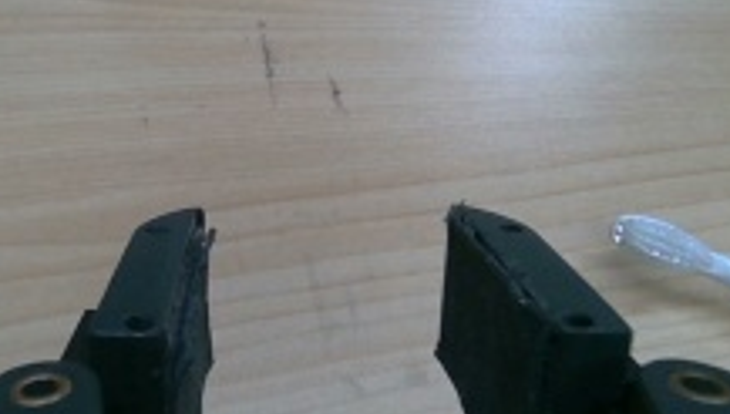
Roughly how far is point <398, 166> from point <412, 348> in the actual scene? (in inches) ~2.4 in
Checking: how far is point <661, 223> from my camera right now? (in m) ~0.215 m
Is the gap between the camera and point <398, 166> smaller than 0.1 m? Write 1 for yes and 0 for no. 0
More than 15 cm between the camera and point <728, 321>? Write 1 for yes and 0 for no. 1
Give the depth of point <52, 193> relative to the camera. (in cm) ~20.3 cm
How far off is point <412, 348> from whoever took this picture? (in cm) ~19.2 cm
